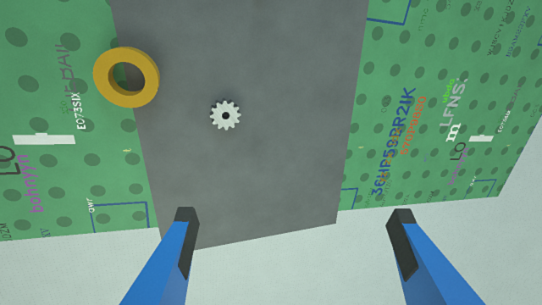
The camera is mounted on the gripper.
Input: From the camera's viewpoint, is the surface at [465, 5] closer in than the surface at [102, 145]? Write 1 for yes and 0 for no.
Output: 0
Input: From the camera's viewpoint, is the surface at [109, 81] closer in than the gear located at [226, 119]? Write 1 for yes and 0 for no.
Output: 1
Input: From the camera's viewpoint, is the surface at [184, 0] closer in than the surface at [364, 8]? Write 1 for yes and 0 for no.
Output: 1
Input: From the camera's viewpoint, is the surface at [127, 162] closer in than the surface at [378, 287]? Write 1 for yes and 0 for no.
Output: 1
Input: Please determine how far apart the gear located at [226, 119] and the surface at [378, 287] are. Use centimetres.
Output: about 226 cm
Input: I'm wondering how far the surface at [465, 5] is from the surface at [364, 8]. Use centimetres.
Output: about 15 cm
